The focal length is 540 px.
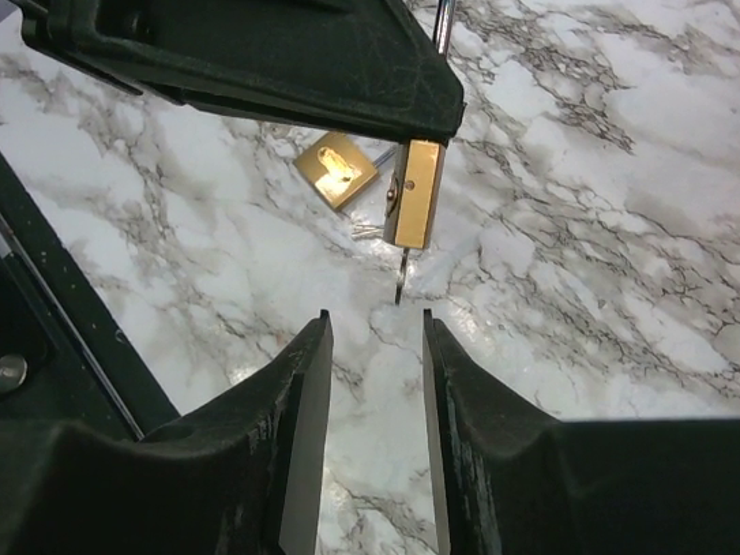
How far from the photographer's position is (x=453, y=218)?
399 mm

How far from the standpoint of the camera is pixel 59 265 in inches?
18.26

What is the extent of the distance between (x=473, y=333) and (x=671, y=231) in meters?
0.16

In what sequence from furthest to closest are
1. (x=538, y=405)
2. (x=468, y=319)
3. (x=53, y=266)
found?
(x=53, y=266)
(x=468, y=319)
(x=538, y=405)

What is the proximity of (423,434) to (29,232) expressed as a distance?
38.3 centimetres

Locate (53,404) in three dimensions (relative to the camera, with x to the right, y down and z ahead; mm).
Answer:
(-243, 97, 425)

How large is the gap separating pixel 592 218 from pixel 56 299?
0.43m

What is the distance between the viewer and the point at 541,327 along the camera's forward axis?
0.36m

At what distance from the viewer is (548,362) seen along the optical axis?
357mm

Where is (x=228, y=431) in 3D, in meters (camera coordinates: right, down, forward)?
(-0.020, 0.022, 0.077)

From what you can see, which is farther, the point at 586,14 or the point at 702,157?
the point at 586,14

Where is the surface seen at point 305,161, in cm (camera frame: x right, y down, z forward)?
(-5.0, -9.1, 42.3)

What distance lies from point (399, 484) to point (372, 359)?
8.5 cm

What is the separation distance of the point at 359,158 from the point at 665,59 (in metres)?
0.25

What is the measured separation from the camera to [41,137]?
1.656 ft

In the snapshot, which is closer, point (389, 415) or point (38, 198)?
point (389, 415)

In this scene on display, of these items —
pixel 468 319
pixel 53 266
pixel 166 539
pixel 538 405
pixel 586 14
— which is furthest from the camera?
pixel 53 266

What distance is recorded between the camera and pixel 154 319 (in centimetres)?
42.8

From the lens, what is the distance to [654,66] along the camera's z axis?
0.40 m

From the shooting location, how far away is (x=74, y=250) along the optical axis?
1.514 ft

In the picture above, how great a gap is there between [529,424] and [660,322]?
322mm

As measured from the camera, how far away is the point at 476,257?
0.39 meters

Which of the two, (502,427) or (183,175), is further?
(183,175)
